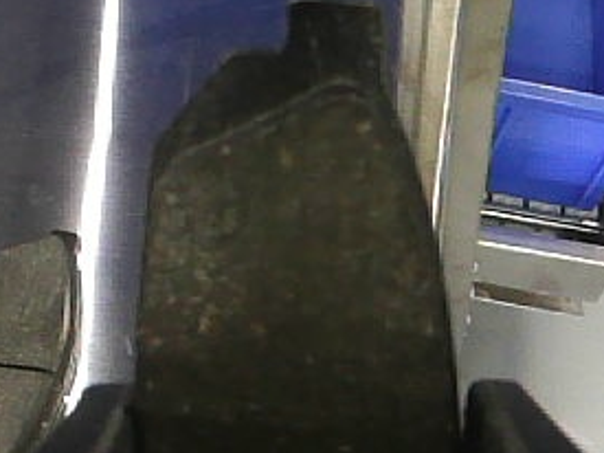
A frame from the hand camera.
Prompt: I wonder if the spot at pixel (521,207) is further away from the camera than the spot at pixel (130,302). Reply YES or NO.
Response: YES

Prompt: Am I right that the spot at pixel (576,390) is closer to the camera than the spot at pixel (189,192), or not? Reply YES or NO.
Response: NO

Prompt: How far is the spot at pixel (442,449) to the spot at pixel (42,256)?
Response: 27.5 cm

